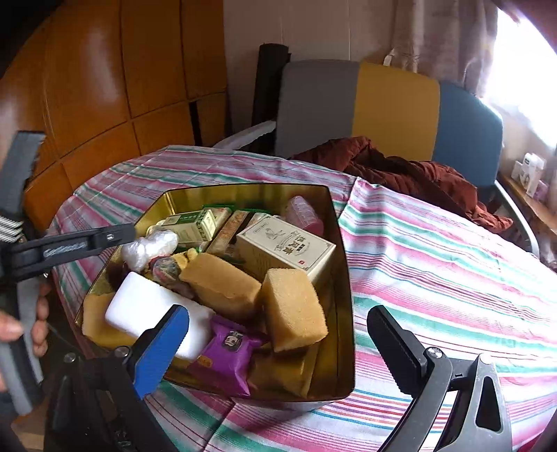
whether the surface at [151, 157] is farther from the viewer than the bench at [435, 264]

yes

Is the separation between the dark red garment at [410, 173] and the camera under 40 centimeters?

no

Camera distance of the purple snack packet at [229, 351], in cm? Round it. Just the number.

15

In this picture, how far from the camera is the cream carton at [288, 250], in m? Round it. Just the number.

0.21

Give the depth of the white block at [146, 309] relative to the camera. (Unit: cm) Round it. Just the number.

16

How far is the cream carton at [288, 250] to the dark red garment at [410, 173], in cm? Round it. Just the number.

48

